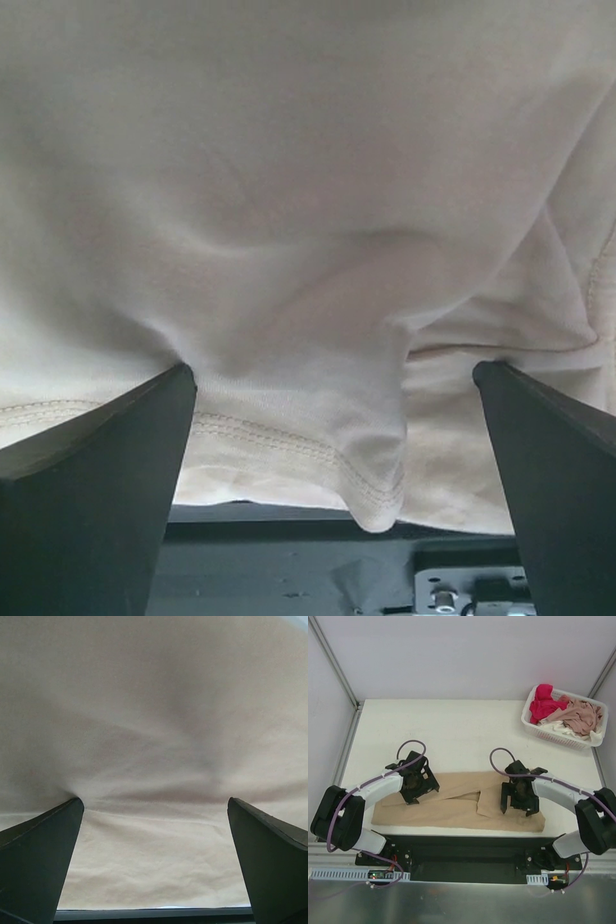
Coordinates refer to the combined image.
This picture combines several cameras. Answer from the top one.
What distance separates the spot at column 450, row 37 from the camera? A rough figure will do.
=> Approximately 9 centimeters
What distance separates the stitched hem at column 366, row 481 from the camera? A rough figure will do.
=> Approximately 16 centimeters
What distance separates the spot at column 146, row 213 from the camera? A rough figure will do.
=> Approximately 12 centimeters
What distance separates the spot at column 424, row 444 from the camera? A rough figure will do.
=> Approximately 16 centimeters
What distance separates the spot at column 60, row 326 from the camera? A rough figure will do.
=> Approximately 14 centimeters
